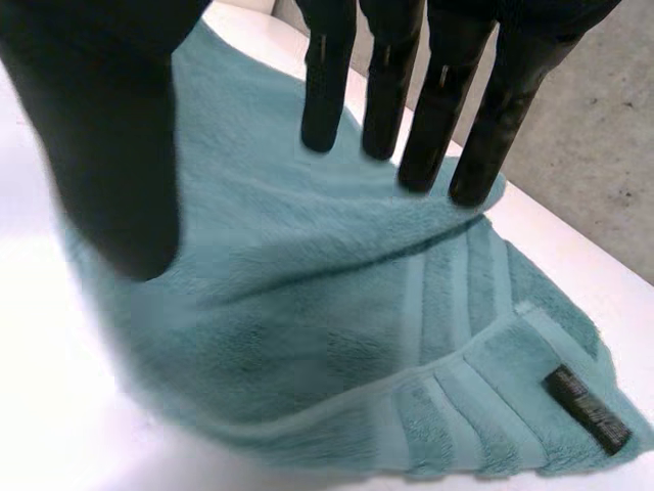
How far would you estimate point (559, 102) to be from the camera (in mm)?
576

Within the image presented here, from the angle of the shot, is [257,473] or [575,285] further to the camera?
[575,285]

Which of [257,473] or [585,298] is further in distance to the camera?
[585,298]

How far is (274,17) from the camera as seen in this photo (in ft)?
2.922

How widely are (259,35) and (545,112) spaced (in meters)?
0.508

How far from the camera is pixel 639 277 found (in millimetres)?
546

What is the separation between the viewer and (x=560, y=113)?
0.578 meters

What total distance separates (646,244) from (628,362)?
0.266 m

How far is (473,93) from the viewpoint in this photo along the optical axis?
2.135 ft

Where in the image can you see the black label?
[585,409]

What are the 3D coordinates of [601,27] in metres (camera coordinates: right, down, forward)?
(0.368, -0.284, 0.527)

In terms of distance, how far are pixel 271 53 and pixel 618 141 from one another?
1.771ft

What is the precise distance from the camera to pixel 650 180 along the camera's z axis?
1.721 ft

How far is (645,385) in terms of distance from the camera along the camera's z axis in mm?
340

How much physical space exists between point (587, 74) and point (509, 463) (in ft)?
1.807

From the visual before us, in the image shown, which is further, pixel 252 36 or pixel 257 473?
pixel 252 36

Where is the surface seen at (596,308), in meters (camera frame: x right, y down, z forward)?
(0.286, 0.070, 0.419)

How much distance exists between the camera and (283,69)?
0.640 metres
